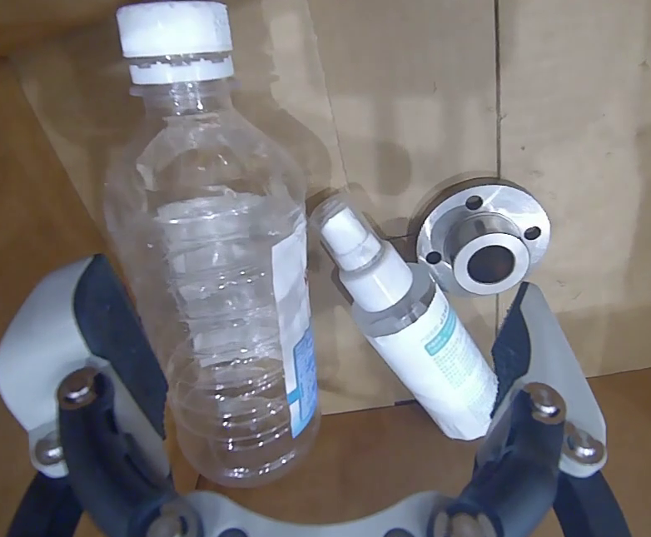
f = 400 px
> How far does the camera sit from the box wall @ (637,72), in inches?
5.5 in
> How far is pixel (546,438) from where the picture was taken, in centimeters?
7.7 cm
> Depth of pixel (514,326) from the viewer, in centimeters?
11.4 cm
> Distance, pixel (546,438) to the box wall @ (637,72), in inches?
5.6 in
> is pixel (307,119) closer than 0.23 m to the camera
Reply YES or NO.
YES
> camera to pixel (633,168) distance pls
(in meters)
0.157 m
